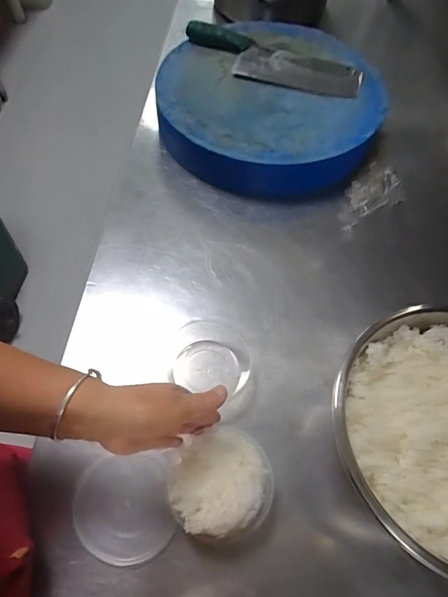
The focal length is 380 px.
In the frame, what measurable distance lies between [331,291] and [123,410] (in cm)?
41.7

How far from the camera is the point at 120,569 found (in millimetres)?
394

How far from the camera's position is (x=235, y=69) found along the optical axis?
0.78m

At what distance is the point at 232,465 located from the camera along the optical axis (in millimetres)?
404

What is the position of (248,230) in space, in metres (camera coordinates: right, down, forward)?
(0.042, -0.119, 0.689)

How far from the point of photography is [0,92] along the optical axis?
2.07 metres

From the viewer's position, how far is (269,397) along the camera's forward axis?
520 millimetres

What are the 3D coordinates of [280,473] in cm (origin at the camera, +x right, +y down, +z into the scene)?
(7.1, 22.1, 46.6)

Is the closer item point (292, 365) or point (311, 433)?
point (311, 433)

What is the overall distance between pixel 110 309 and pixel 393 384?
411 mm

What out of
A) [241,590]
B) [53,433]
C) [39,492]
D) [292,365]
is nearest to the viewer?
[53,433]

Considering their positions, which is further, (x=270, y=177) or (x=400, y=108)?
(x=400, y=108)

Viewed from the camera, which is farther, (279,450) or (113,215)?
(113,215)

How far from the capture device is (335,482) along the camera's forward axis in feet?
1.51

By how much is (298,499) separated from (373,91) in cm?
73.4

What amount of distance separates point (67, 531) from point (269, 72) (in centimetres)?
84.3

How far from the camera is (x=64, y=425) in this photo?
1.038 feet

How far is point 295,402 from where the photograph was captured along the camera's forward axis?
51.6cm

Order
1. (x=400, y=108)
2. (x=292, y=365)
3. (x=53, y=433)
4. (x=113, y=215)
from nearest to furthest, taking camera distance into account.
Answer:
(x=53, y=433) → (x=292, y=365) → (x=113, y=215) → (x=400, y=108)

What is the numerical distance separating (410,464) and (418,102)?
1.27 metres

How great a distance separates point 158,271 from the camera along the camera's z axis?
62.9 centimetres

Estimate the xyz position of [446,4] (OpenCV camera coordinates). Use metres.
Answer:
(0.579, -0.764, 1.088)

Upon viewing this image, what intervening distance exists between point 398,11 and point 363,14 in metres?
0.09
